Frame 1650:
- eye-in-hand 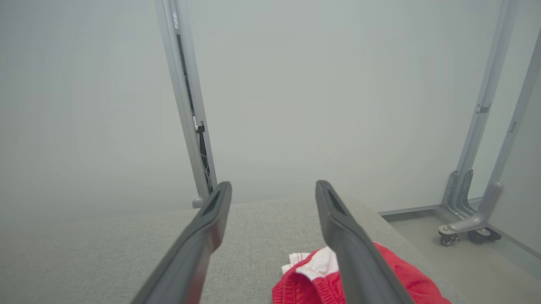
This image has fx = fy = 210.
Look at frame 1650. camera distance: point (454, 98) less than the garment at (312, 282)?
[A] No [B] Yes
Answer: A
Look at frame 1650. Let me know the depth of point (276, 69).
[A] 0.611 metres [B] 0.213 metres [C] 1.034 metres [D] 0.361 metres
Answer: A
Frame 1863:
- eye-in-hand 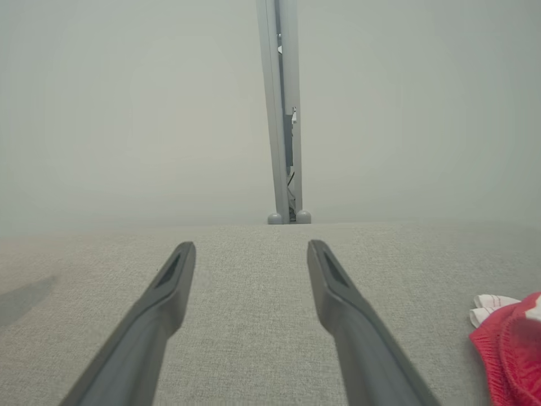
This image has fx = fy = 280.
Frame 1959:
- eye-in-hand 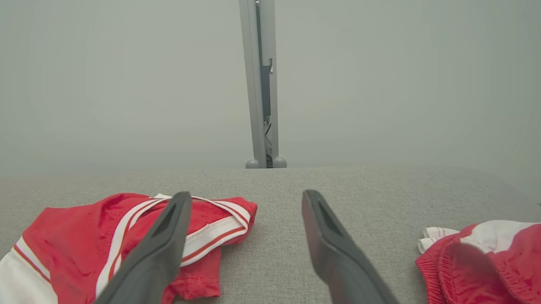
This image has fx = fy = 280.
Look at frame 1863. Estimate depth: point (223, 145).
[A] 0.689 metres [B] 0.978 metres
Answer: A
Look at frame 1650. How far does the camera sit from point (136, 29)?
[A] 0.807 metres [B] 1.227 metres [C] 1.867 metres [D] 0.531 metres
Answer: D
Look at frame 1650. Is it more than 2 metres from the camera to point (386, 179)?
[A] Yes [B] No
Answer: B
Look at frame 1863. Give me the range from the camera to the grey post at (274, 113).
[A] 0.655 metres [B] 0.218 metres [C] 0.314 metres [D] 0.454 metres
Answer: A
